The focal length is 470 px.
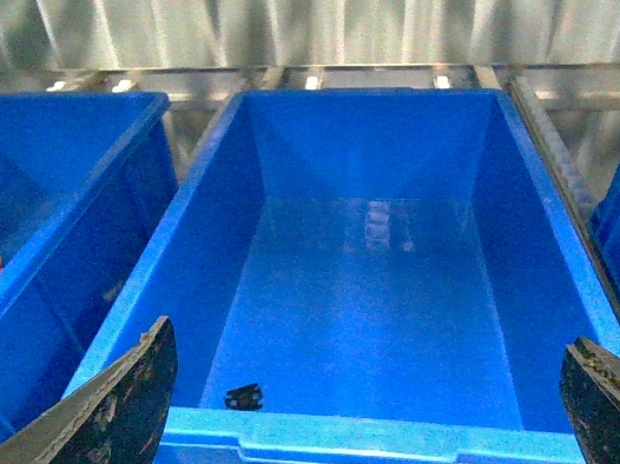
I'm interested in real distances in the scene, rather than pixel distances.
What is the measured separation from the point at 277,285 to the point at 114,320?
28.1cm

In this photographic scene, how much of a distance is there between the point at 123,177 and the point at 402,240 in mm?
369

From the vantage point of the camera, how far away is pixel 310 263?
63.5 cm

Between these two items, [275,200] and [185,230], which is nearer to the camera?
[185,230]

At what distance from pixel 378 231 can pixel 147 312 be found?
38.7 cm

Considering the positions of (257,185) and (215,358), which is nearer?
(215,358)

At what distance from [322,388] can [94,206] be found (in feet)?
0.979

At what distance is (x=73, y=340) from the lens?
0.446 m

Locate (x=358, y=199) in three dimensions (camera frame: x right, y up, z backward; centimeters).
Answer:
(7.8, 5.1, -74.3)

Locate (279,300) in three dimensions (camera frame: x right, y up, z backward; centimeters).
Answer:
(-3.7, -8.5, -57.9)

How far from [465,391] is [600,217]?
0.290 meters

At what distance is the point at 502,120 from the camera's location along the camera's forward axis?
0.593 m

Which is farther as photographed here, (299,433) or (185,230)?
(185,230)

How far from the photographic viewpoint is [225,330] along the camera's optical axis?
54.5 centimetres

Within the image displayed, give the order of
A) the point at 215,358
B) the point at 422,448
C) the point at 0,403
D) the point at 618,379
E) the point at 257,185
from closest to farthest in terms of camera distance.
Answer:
the point at 618,379, the point at 422,448, the point at 0,403, the point at 215,358, the point at 257,185

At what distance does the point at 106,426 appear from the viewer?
0.246 feet

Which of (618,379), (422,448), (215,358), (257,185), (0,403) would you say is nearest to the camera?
(618,379)

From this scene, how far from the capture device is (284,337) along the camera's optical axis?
0.532 metres

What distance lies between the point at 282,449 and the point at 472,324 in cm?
34.3

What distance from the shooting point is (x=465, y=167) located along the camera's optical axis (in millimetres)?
630

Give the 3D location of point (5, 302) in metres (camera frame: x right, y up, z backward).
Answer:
(-0.232, -0.054, -0.363)

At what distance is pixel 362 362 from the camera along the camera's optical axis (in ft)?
1.638

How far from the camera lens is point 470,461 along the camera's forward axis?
248 millimetres
